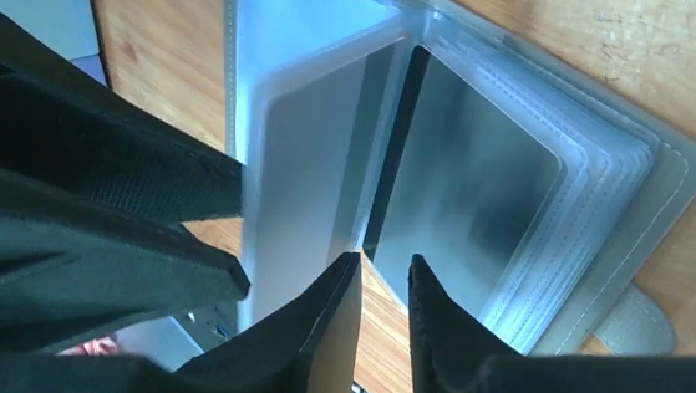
Prompt: Given point column 174, row 307 and point column 333, row 25, return the one closer to the camera.
Response: point column 174, row 307

Prompt: Given point column 481, row 23 and point column 646, row 40, return the one closer to the camera.
Response: point column 646, row 40

Prompt: Given point column 488, row 76 and point column 82, row 30, return the one closer to the camera.
Response: point column 488, row 76

Prompt: How far away does point column 589, row 212 sit from the point where this was shot in inches? Number only.
Response: 5

Prompt: What is the Euclidean distance between point column 174, row 307 and point column 82, row 30 in inches? Number only.
Response: 11

